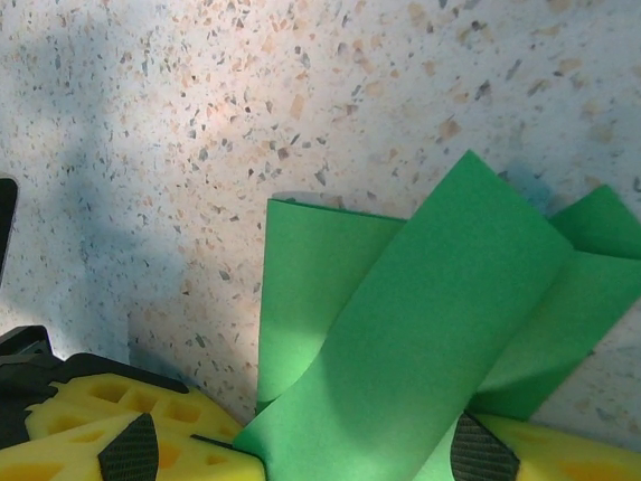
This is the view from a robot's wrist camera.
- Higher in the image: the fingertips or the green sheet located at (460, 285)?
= the green sheet located at (460, 285)
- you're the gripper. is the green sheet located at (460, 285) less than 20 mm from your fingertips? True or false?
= false
